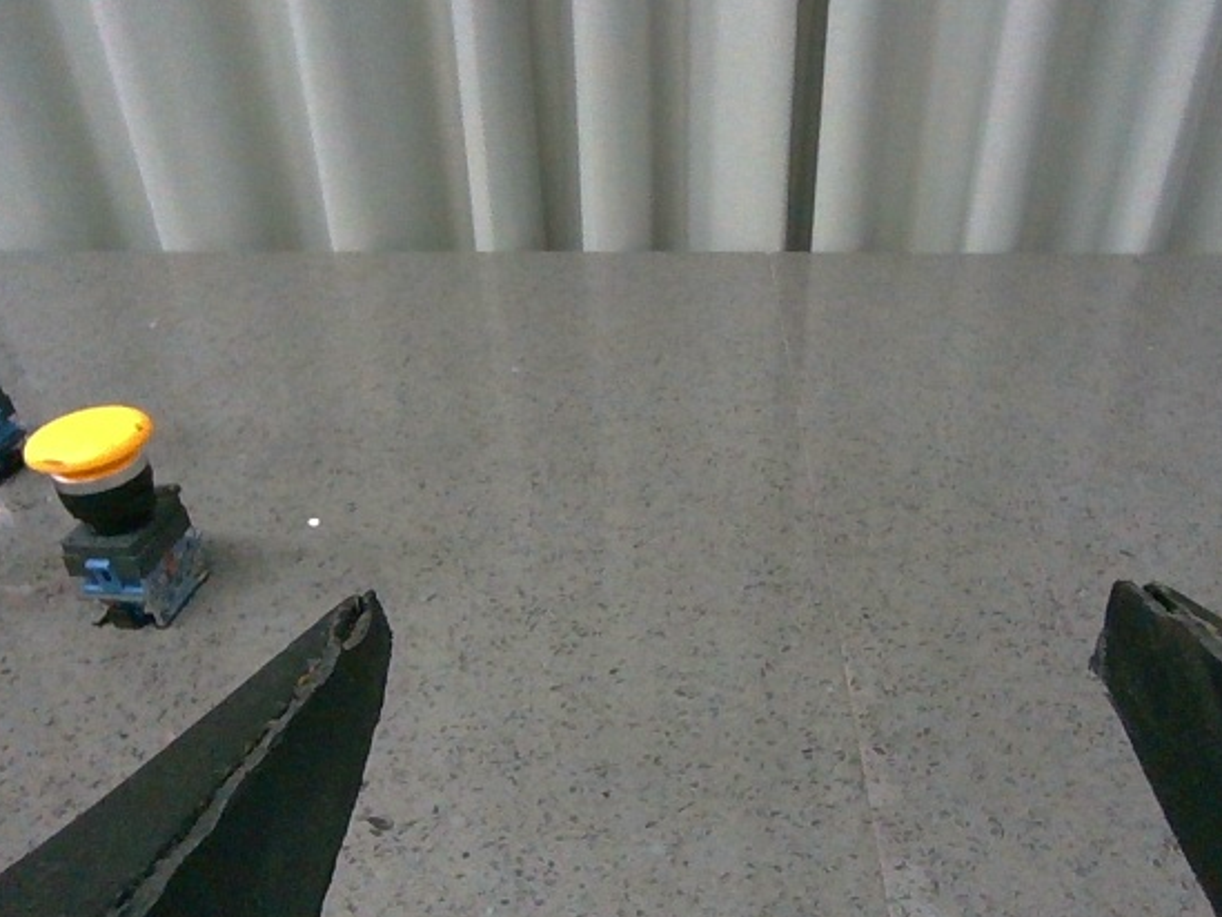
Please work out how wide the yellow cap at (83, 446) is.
About 3.8 cm.
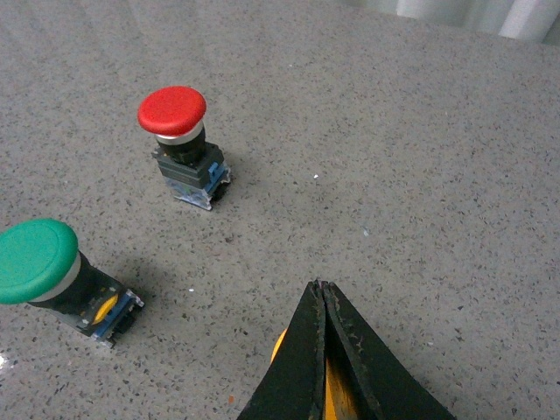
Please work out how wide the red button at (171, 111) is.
About 3.7 cm.
